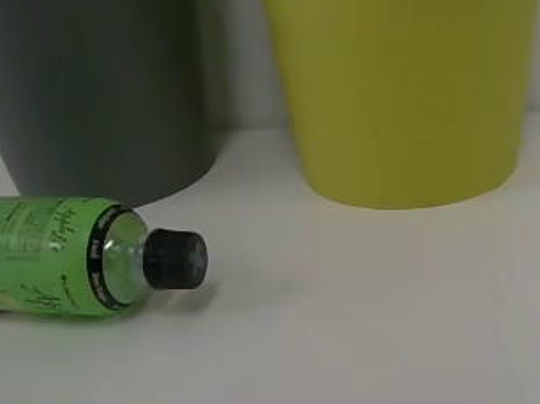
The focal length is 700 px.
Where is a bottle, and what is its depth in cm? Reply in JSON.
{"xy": [0, 254], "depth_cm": 35.3}
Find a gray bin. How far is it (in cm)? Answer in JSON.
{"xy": [71, 7], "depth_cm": 42.3}
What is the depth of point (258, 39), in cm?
59.0
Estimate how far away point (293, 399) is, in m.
0.305
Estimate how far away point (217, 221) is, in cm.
47.1
